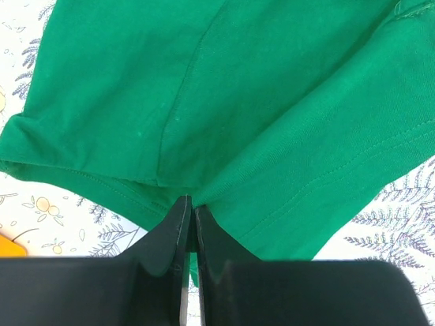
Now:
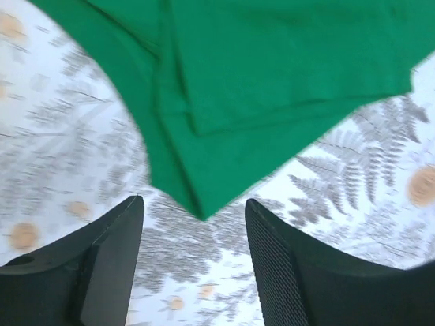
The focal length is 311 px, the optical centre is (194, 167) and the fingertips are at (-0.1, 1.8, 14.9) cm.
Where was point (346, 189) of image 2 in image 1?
[432, 230]
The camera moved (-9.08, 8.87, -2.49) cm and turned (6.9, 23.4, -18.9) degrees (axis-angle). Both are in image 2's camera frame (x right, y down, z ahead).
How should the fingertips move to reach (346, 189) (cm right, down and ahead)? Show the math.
In image 1: (432, 230)
Lens distortion: small
Without the rotation = (432, 230) rotated by (-6.9, -23.4, 18.9) degrees = (246, 301)
Parallax in y = 301 - 189 = 112 px
Pixels from centre = 301 - 167 = 134 px
Depth = (focal length * move down - pixels from centre * move ahead) / parallax = (311 * 8.87 - 134 * (-2.49)) / 112 = (2758.57 - (-333.66)) / 112 = 3092.23 / 112 = 27.6 cm
Right of the camera: about 13.7 cm
Down from the camera: about 2.0 cm
From the fingertips = (right, down, depth) - fingertips = (13.7, 2.0, 27.6) - (-0.1, 1.8, 14.9) = (13.8, 0.2, 12.7) cm
Between the fingers? no
